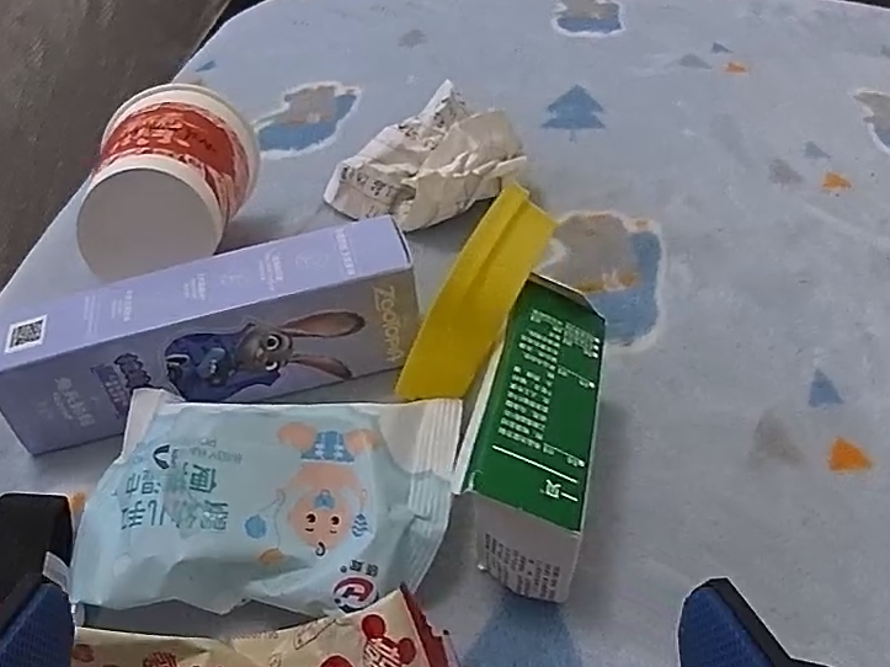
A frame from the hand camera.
<question>Reading the image line by line, starting at the top like a page of text, which of the light-blue wipes pack or the red-and-white cup comes earlier?</question>
<answer>the red-and-white cup</answer>
<question>Laying a cloth over one half of the frame, right or left, which half leaves the light-blue wipes pack covered?</question>
<answer>left</answer>
